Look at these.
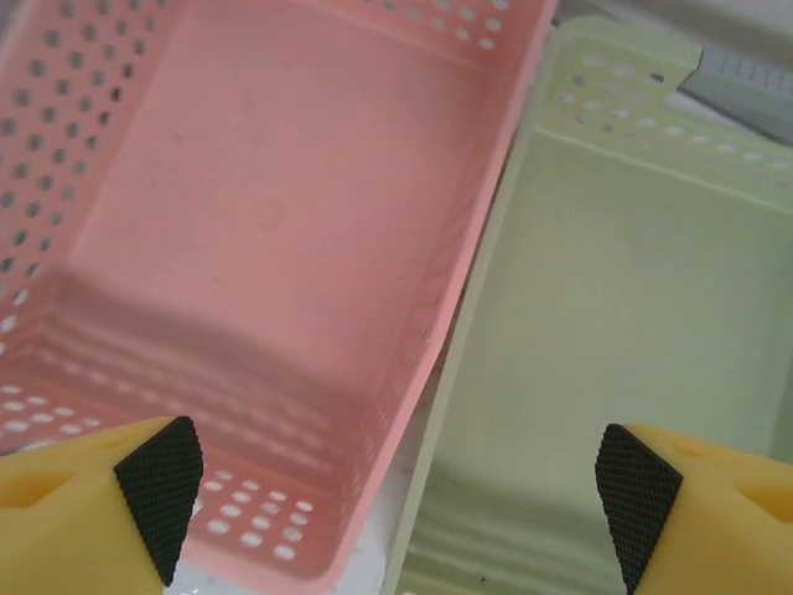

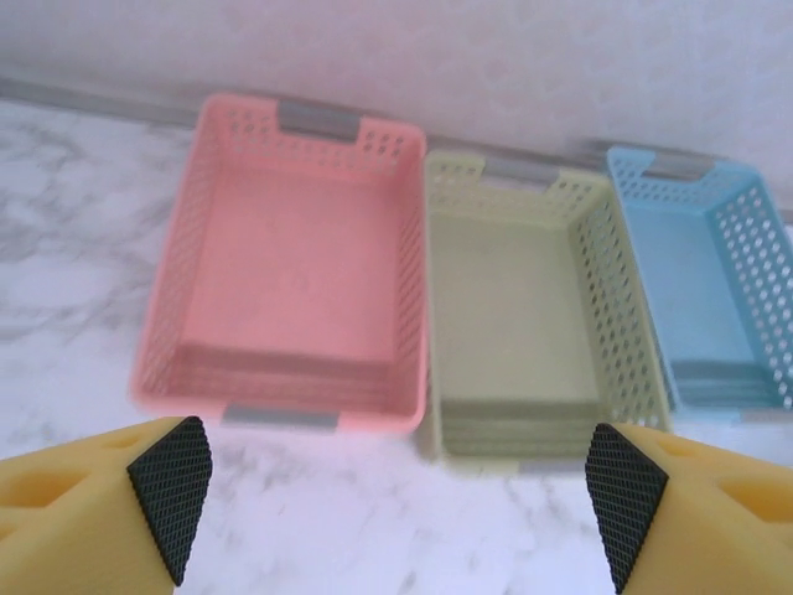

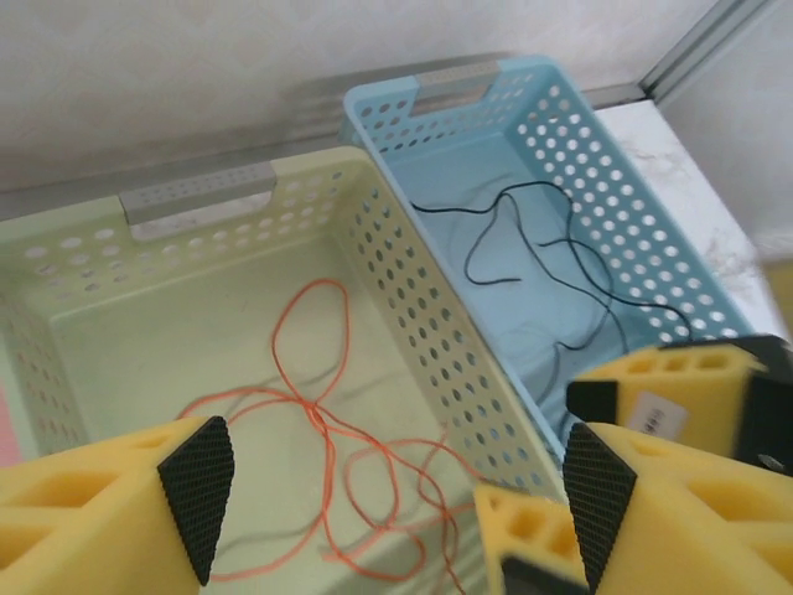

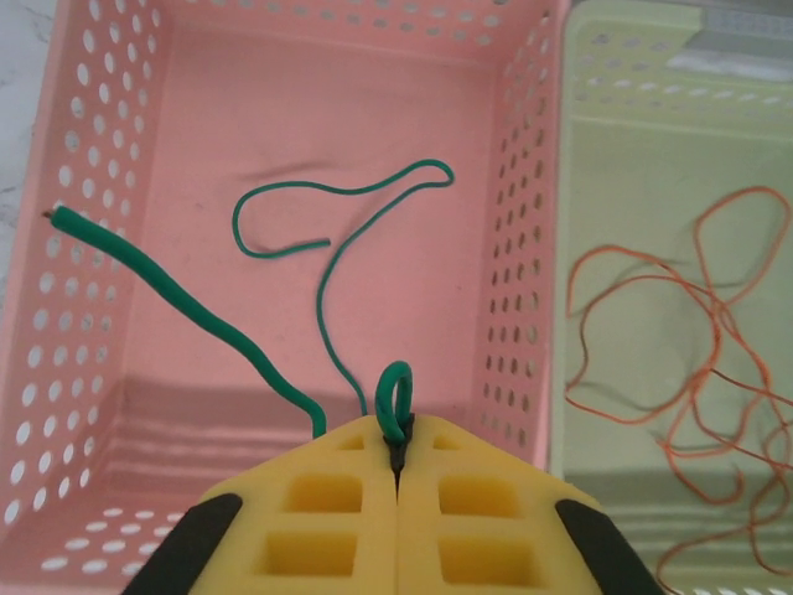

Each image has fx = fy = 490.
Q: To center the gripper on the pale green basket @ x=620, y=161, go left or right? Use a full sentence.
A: Relative to the gripper, the pale green basket @ x=620, y=161 is on the right.
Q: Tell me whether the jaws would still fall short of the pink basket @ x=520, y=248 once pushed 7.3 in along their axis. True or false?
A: False.
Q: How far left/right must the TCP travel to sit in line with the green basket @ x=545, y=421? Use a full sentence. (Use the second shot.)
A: Relative to the jaws, the side-to-side position of the green basket @ x=545, y=421 is 5.5 in to the right.
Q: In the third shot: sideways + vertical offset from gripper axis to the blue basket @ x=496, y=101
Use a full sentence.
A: The end effector points straight at the blue basket @ x=496, y=101 after shifting 3.0 in to the right and 0.7 in up.
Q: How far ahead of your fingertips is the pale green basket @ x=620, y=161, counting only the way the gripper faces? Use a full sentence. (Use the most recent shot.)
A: The forward distance from the fingertips along the approach axis to the pale green basket @ x=620, y=161 is 8.9 in.
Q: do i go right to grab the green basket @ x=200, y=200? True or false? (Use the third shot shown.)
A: False.
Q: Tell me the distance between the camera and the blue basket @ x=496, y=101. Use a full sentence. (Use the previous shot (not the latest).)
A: The camera sees the blue basket @ x=496, y=101 at a depth of 15.9 in.
